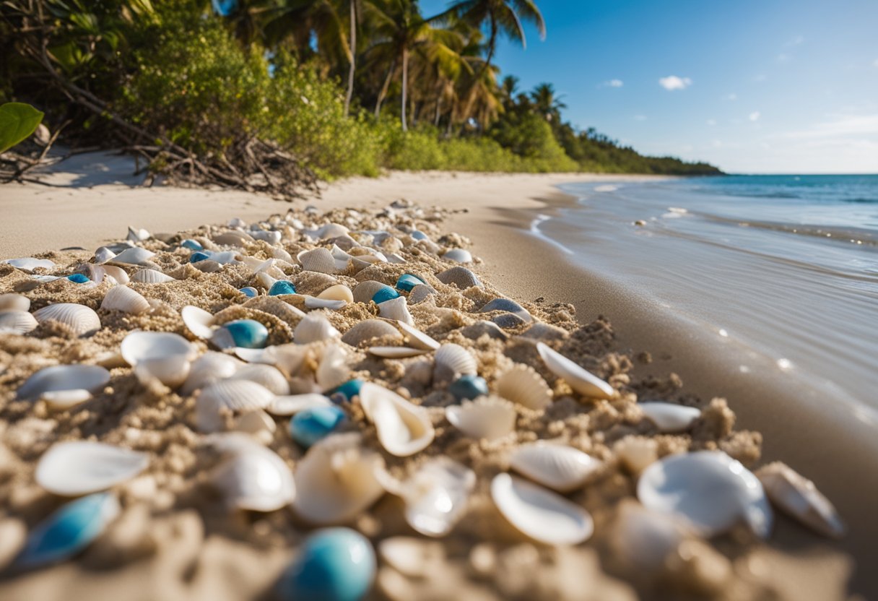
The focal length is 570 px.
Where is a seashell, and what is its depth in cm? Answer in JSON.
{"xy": [706, 493], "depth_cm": 23.2}
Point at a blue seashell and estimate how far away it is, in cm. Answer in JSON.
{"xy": [68, 530], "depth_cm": 19.3}
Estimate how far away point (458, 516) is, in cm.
22.6
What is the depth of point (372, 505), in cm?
22.8
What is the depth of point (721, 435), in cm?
29.1
